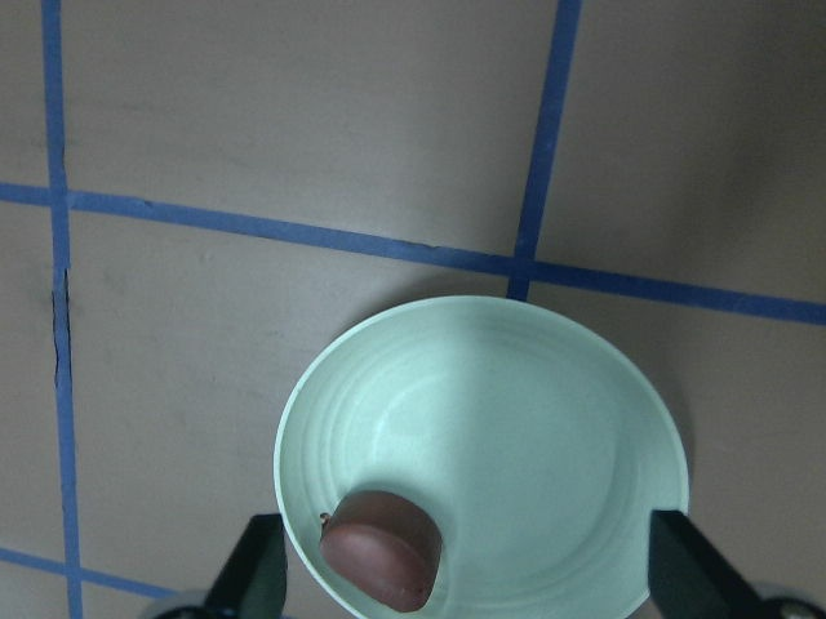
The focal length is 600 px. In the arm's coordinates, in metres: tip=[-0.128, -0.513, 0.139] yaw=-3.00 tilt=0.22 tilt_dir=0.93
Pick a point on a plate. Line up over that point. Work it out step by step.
Plate: pixel (485, 409)
Where the gripper would land: (485, 356)
Gap right in the image ≈ 0.000 m
Gap up in the image ≈ -0.029 m
Image right, in the arm's axes = (cos(yaw), sin(yaw)) = (cos(-3.00), sin(-3.00)) = (-0.990, -0.141)
Image up, in the arm's axes = (-sin(yaw), cos(yaw)) = (0.141, -0.990)
Move = gap right × image right + gap up × image up = 0.000 × (-0.990, -0.141) + (-0.029) × (0.141, -0.990) = (-0.004, 0.029) m
Target = tip + move = (-0.128, -0.513) + (-0.004, 0.029) = (-0.132, -0.484) m
Distance to move = √((-0.004)² + 0.029²) = 0.029 m
Lined up before moving (within 0.02 m)? 0.029 ≥ 0.02, so no
